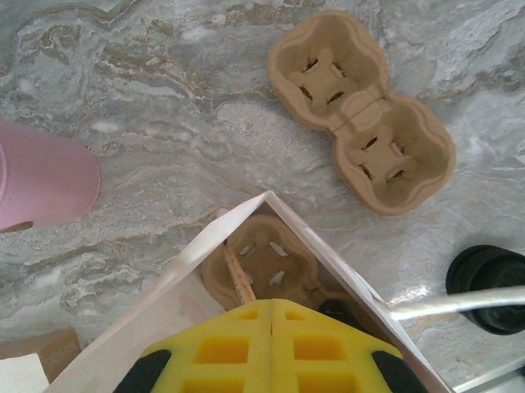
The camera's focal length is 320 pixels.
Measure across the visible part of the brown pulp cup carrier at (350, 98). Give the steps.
Physical span ≈ 21.1 cm
Opposite edges: (294, 27), (427, 196)
Span in pixels = √((427 - 294)² + (196 - 27)²) = 215 px
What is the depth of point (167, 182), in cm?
38.2
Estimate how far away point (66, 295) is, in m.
0.385
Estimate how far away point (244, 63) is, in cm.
38.0
